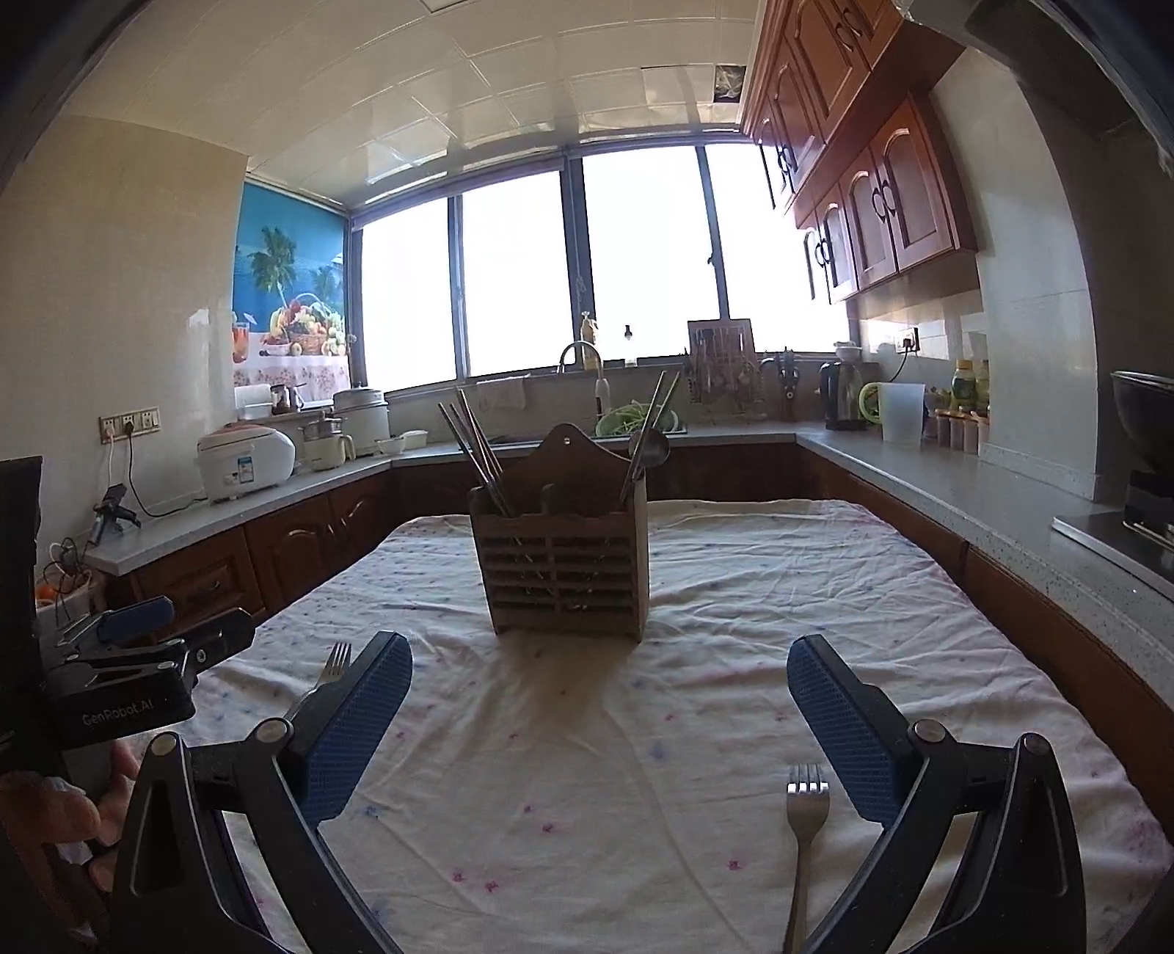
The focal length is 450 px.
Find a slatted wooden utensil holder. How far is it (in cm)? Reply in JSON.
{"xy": [569, 568], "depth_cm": 37.5}
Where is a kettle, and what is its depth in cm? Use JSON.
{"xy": [841, 382], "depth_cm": 127.0}
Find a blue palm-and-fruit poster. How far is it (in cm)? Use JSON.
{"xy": [287, 269], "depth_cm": 161.3}
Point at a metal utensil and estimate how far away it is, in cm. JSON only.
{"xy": [808, 800], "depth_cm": 17.4}
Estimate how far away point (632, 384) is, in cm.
186.6
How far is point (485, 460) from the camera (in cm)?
41.2
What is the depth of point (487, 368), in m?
2.19
